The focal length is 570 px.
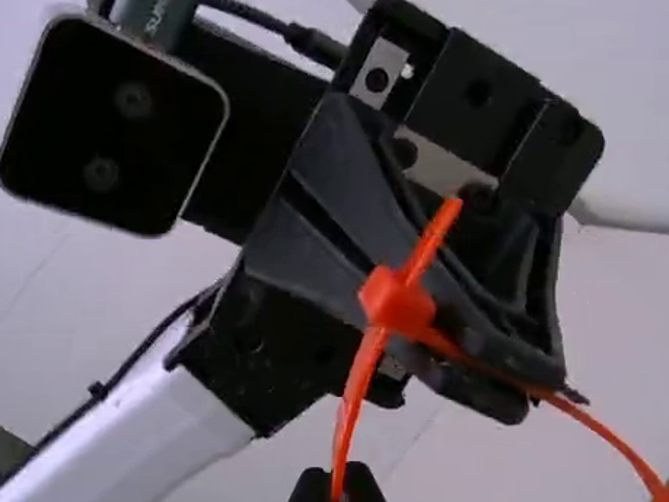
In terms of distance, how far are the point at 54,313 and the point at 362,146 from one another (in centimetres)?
77.2

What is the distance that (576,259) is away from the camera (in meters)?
0.882

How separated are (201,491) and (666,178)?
2.507 ft

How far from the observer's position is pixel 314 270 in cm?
11.5

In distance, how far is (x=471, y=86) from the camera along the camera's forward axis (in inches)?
5.80

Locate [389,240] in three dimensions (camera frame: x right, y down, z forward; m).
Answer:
(0.009, -0.002, 0.099)

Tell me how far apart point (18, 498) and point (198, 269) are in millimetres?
548

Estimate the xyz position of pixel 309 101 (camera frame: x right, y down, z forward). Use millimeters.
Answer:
(-7, -40, 158)

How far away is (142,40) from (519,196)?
0.314 feet

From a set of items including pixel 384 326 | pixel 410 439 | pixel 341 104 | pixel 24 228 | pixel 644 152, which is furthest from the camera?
pixel 410 439

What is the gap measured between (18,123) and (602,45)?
0.598 meters

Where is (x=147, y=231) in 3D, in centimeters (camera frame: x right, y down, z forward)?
(-4.6, -0.5, 14.1)

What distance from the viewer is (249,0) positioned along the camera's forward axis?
77.9 centimetres

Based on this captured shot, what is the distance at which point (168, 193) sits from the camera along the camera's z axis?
13.9 cm

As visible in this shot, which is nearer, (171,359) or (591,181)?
(171,359)

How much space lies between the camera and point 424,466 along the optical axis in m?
0.833

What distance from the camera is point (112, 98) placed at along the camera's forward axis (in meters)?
0.126

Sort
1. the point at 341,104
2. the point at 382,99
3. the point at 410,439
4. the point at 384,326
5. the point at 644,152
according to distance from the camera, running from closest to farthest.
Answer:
the point at 384,326, the point at 341,104, the point at 382,99, the point at 644,152, the point at 410,439

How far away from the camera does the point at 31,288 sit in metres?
0.765

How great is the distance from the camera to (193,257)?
31.63 inches

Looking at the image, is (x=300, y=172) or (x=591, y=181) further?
(x=591, y=181)

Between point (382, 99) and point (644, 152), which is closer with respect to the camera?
point (382, 99)

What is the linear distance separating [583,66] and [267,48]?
40.1 centimetres
